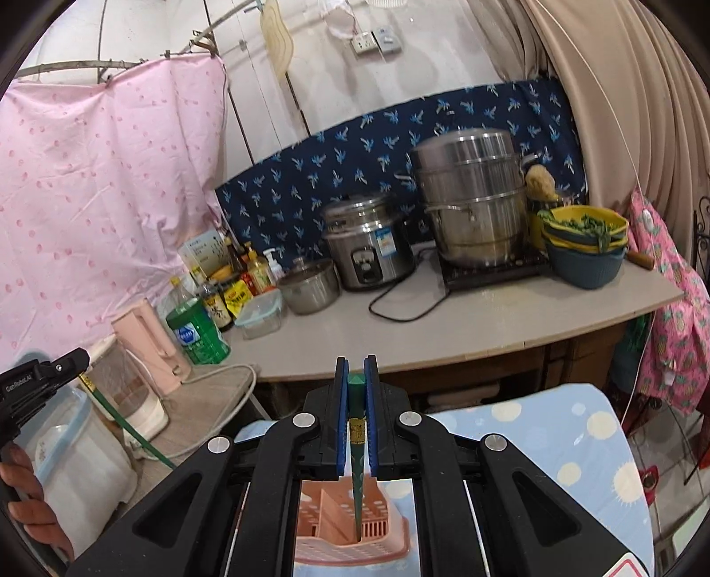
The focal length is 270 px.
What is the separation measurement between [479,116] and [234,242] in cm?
103.2

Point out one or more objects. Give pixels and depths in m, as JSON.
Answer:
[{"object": "green bottle", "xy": [198, 330], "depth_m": 0.643}, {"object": "light blue cloth", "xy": [532, 444], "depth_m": 0.279}, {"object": "steel steamer pot", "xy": [470, 200], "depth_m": 0.525}, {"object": "grey counter", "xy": [444, 329], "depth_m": 0.541}, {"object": "rice cooker", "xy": [368, 239], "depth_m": 0.722}]

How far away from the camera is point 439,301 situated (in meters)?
0.628

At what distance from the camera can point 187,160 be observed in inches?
31.58

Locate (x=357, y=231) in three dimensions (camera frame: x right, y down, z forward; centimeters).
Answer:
(0.3, -17.8, 71.8)

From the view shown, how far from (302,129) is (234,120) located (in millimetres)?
352

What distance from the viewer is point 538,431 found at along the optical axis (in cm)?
29.2

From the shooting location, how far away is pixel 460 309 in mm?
581

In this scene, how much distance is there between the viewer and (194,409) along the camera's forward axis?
1.598 feet

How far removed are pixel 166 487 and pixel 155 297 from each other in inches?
36.95

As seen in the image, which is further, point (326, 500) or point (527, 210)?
point (527, 210)

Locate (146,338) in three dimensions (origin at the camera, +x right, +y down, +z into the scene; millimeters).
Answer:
(-516, 99, 524)

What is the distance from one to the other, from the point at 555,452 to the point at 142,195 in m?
1.241

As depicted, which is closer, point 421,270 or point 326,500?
point 326,500

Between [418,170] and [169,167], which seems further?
[169,167]

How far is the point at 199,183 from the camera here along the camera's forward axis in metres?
0.894

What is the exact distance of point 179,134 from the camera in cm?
74.7

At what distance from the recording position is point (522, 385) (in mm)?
688
